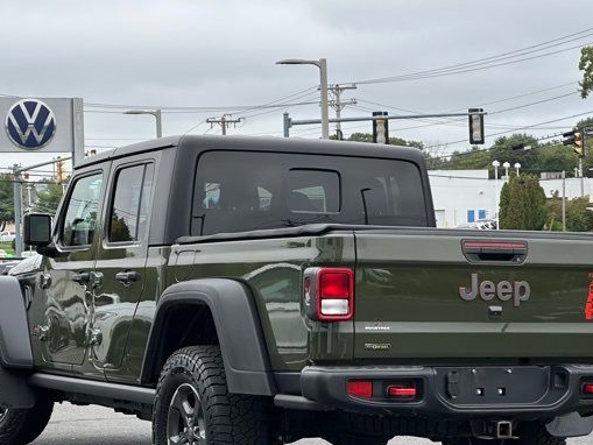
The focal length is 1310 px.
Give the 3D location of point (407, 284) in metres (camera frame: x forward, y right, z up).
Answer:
(6.24, 0.53, -0.30)

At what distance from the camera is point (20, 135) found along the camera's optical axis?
41.0 meters

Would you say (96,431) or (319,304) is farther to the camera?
(96,431)

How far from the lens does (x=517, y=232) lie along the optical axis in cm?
663

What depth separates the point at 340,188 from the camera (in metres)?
8.27

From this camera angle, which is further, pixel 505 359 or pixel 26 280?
pixel 26 280

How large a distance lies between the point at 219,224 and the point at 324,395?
2.01 metres

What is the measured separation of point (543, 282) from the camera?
660 cm

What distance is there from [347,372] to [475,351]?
2.42 ft

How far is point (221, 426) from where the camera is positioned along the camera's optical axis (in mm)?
6543

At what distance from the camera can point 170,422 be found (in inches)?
279

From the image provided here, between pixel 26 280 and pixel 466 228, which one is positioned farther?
pixel 26 280

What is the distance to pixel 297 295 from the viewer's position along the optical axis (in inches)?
244

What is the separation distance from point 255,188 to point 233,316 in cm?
157

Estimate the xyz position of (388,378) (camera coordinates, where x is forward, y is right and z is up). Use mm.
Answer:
(6070, 429, -724)

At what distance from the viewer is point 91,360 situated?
820 cm

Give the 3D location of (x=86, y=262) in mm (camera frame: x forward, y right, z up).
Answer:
(8453, -1358, -260)

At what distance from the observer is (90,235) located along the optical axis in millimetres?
8573

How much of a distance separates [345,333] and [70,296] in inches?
120

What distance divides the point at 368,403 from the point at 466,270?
0.86 m

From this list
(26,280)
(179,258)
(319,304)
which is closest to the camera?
(319,304)

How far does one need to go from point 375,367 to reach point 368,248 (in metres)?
0.56

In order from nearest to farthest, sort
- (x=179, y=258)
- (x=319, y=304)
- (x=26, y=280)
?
(x=319, y=304)
(x=179, y=258)
(x=26, y=280)
